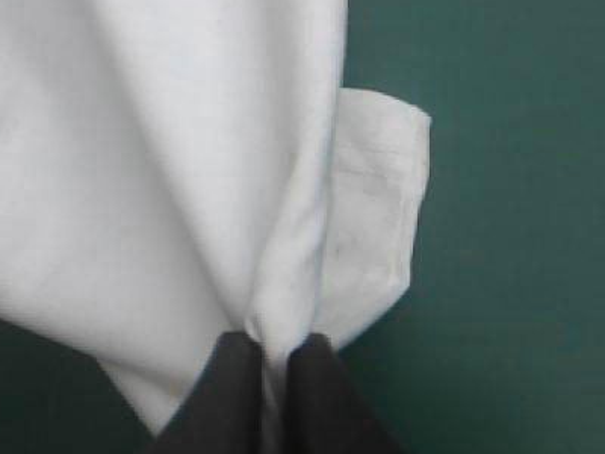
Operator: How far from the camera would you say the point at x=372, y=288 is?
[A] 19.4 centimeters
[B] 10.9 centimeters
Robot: [A] 19.4 centimeters
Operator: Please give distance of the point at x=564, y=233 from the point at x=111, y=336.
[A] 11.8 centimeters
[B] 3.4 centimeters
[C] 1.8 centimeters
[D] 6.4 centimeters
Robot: [A] 11.8 centimeters
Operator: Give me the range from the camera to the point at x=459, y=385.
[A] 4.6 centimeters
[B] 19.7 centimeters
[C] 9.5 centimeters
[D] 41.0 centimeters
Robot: [B] 19.7 centimeters
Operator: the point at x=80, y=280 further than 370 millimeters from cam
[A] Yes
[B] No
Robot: [B] No
